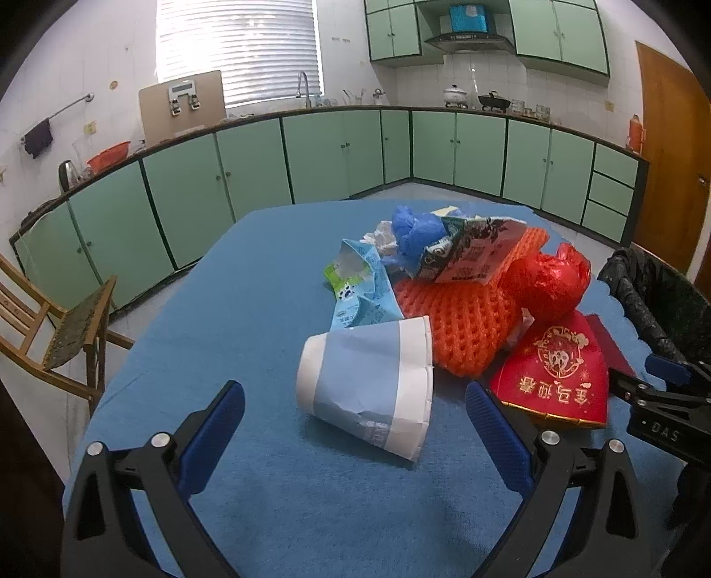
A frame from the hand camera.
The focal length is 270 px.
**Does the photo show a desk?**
yes

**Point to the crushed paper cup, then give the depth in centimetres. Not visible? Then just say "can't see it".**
(369, 387), 14.0 centimetres

